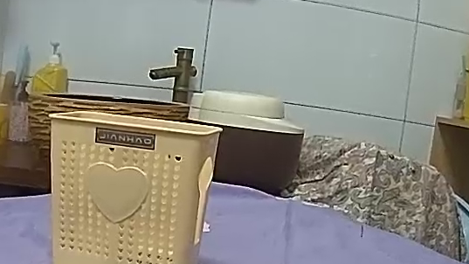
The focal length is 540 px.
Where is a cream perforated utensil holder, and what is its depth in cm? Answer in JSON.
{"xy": [132, 183], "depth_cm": 43.6}
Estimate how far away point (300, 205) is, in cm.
85.7
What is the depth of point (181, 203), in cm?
43.5
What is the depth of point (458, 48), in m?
1.468
